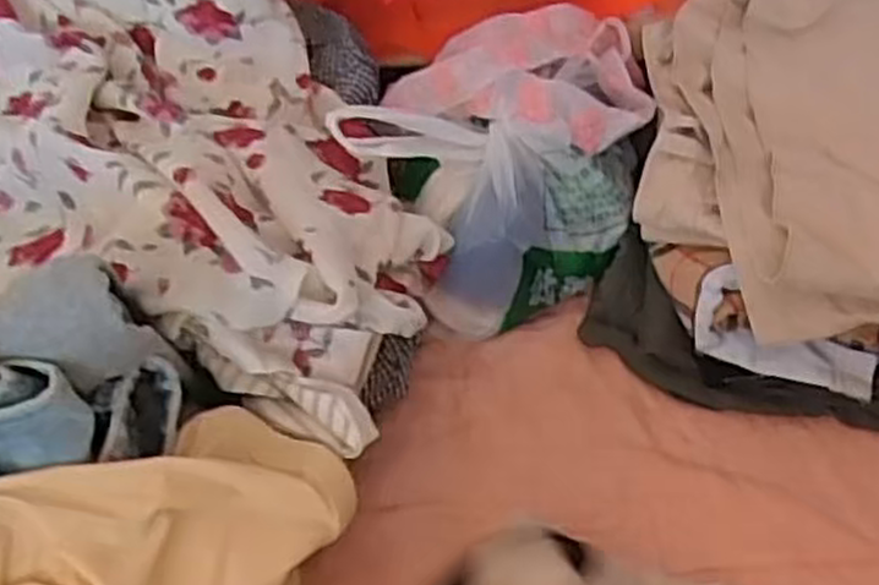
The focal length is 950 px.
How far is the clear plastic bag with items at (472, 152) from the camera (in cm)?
63.5
